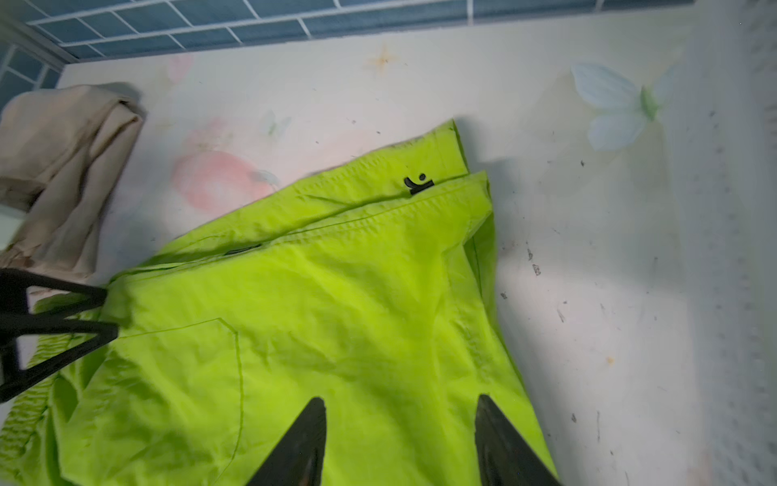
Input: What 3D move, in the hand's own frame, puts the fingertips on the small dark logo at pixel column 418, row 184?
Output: right: 2.5 cm, up: 2.7 cm and forward: 18.7 cm
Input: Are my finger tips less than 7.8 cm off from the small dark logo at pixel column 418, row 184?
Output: no
